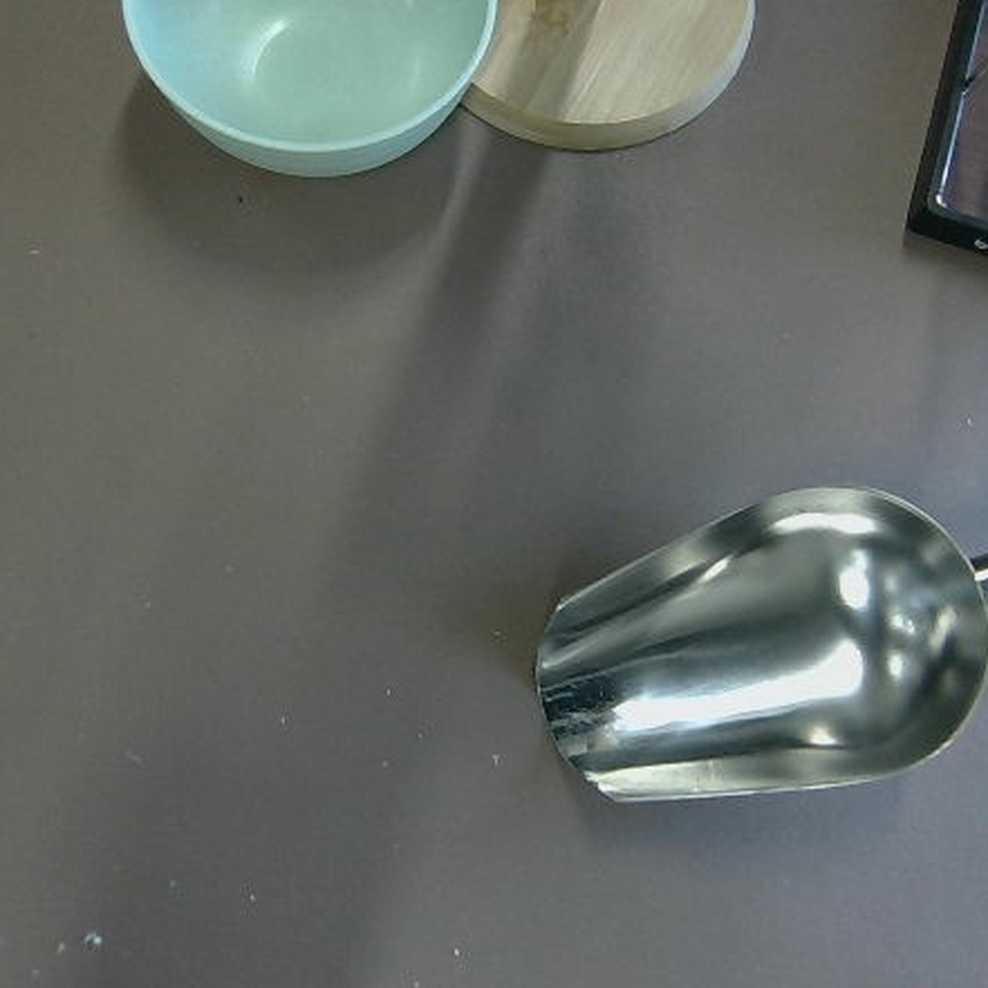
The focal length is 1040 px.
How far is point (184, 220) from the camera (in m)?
0.407
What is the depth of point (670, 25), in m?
0.435
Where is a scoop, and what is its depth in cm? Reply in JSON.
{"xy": [798, 646], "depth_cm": 35.2}
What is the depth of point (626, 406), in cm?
39.9
